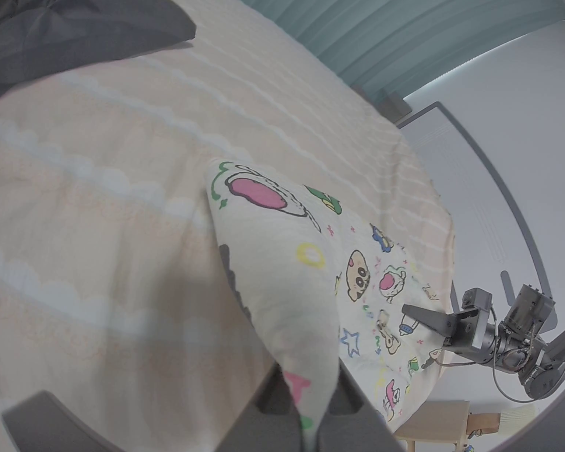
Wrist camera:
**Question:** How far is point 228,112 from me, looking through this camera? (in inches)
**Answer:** 8 inches

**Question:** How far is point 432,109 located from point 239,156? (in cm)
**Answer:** 153 centimeters

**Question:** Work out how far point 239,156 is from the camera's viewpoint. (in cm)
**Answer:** 18 centimeters

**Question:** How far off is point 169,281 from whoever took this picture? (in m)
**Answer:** 0.10 meters

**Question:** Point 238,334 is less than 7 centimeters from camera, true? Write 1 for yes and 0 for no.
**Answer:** 0

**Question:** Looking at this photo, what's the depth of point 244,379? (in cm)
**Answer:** 10 centimeters

